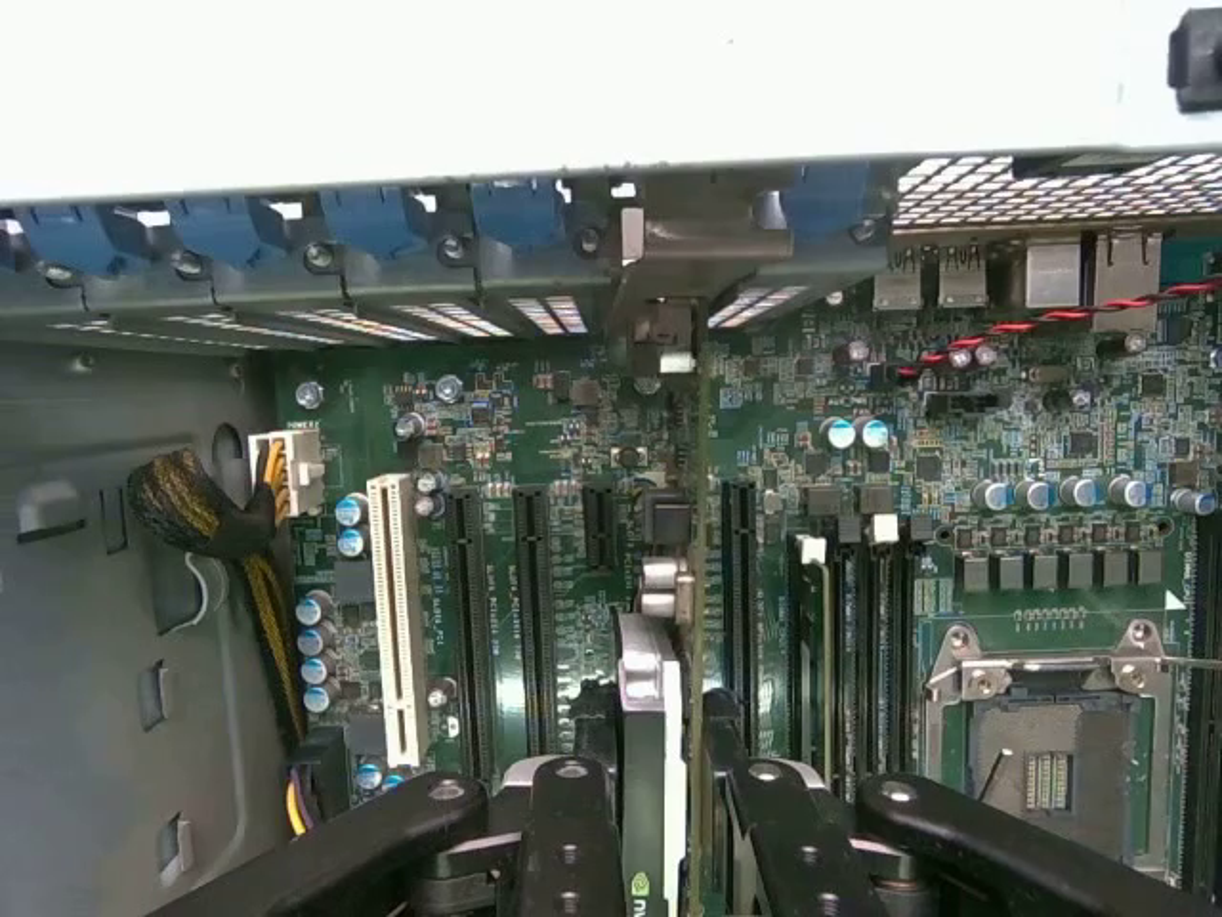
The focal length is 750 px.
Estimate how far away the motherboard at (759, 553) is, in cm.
23.0
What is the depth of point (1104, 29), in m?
0.07
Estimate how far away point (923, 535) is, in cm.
20.9
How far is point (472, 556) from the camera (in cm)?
22.1
